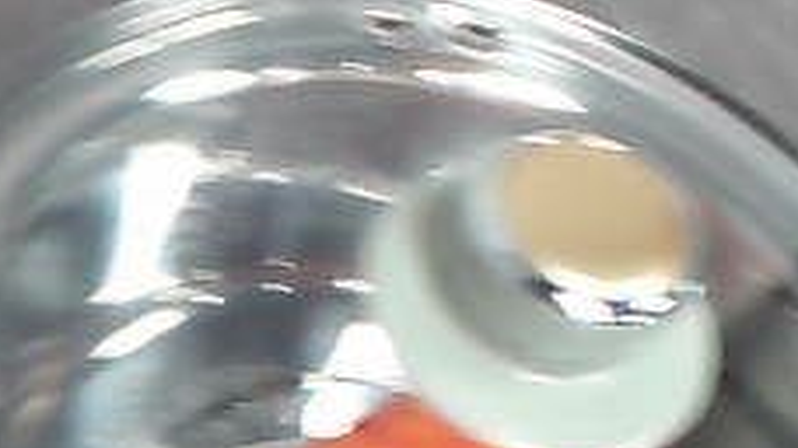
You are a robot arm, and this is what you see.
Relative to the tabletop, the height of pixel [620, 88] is 5.4 inches.
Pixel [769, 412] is 3.7 inches above the tabletop.
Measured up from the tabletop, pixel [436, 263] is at 7.1 inches.
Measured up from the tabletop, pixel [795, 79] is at 0.0 inches.
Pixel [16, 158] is 5.4 inches above the tabletop.
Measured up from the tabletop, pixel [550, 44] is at 5.5 inches.
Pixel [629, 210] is 7.7 inches above the tabletop.
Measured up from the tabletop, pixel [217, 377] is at 1.9 inches.
